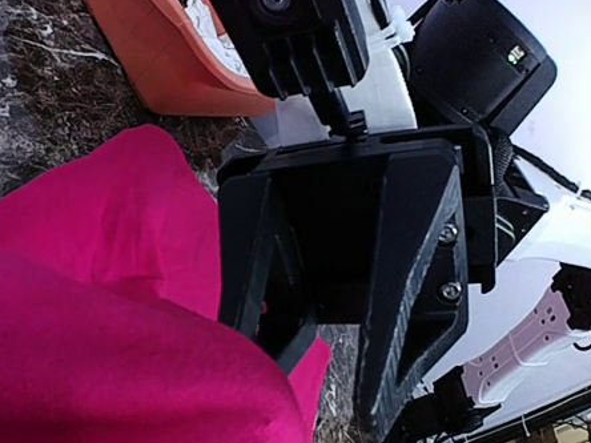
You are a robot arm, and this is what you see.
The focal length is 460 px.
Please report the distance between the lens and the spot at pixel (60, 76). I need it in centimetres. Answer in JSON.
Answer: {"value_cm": 36.4}
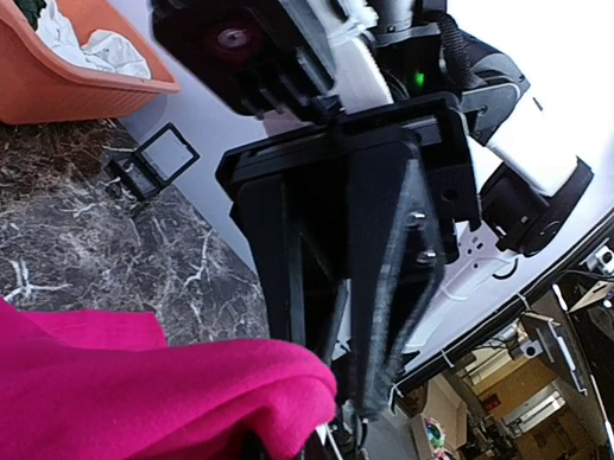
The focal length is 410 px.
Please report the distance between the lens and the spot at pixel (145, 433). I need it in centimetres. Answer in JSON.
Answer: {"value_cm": 7.3}
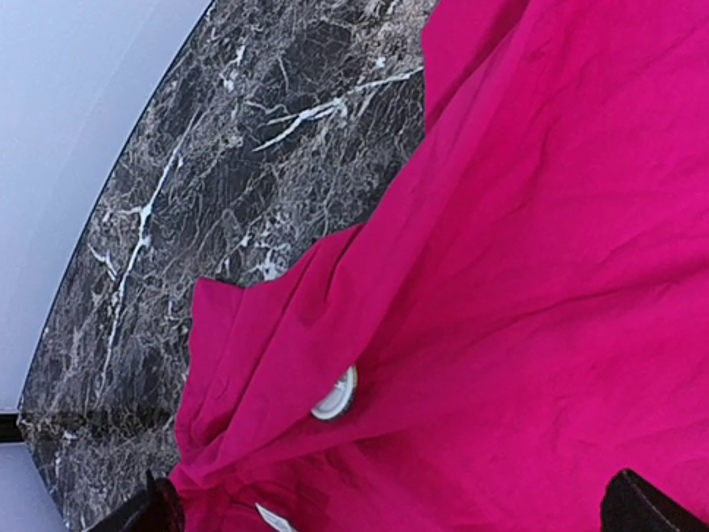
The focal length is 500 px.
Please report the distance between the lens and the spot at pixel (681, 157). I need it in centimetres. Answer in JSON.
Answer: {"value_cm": 21.6}
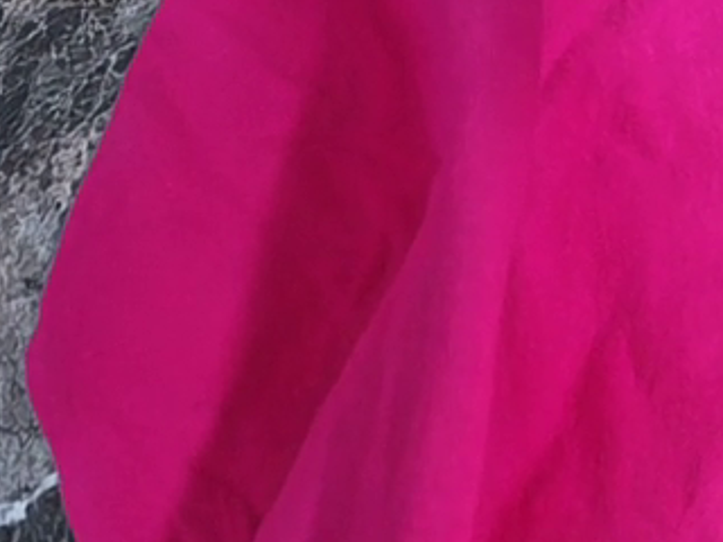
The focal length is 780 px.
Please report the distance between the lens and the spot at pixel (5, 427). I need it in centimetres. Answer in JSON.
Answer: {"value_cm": 14.8}
